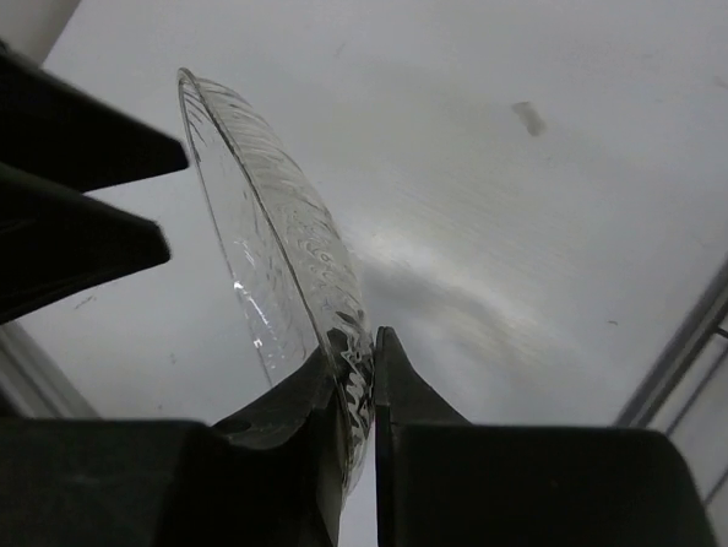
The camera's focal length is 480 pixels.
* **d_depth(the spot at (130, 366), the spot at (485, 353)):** 11.6 cm
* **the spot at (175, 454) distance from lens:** 3.3 cm
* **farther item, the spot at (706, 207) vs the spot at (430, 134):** the spot at (430, 134)
